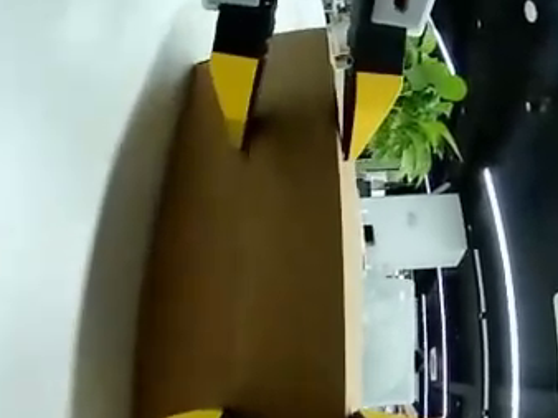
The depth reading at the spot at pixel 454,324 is 177.1 in.
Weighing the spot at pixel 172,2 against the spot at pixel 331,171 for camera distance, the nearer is the spot at pixel 331,171.
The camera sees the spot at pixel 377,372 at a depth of 41.3 in.
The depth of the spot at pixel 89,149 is 5.4 in.
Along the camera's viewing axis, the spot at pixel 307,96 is 7.1 in out.
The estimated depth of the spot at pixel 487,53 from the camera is 138.0 in.
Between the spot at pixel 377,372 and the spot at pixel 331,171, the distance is 43.4 in.
